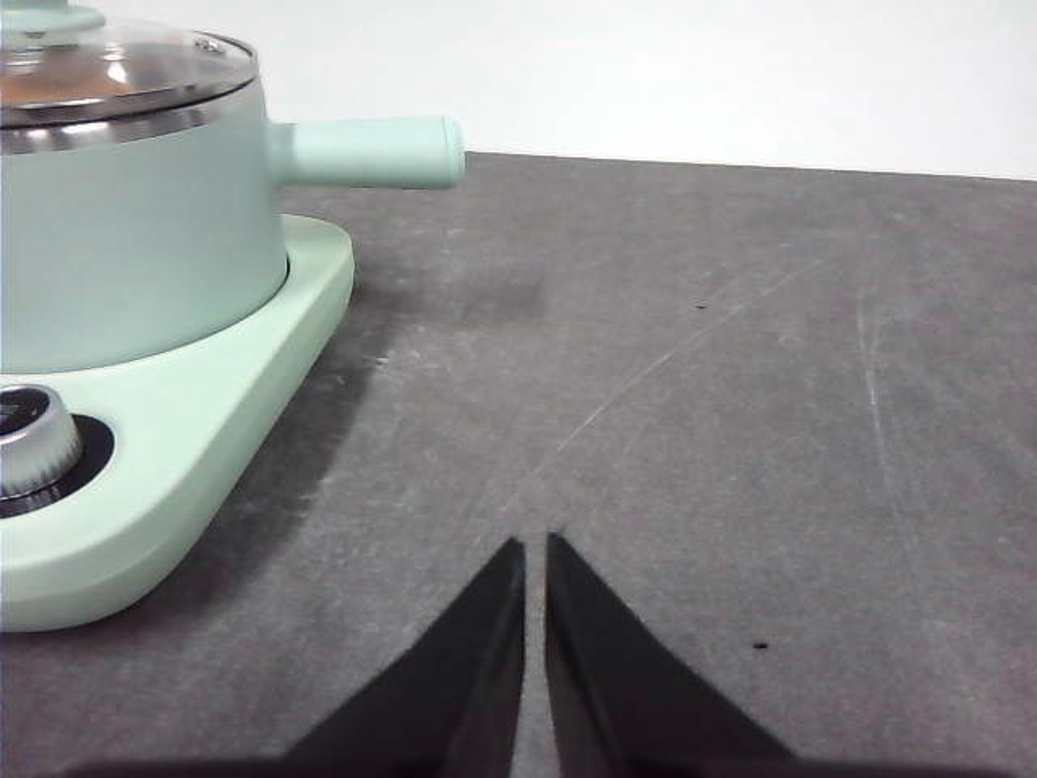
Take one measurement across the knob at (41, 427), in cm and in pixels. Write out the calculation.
Actual size ≈ 3.2 cm
Endpoints: (41, 386), (41, 488)
Apparent size = 488 - 386 = 102 px
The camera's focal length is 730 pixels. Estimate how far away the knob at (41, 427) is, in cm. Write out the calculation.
Depth = focal length * actual size / apparent size = 730 * 3.2 / 102 = 22.9 cm
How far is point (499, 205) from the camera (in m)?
0.586
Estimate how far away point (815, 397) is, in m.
0.370
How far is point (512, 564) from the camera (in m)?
0.110
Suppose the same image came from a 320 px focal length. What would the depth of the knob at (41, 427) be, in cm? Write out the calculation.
Depth = focal length * actual size / apparent size = 320 * 3.2 / 102 = 10.0 cm
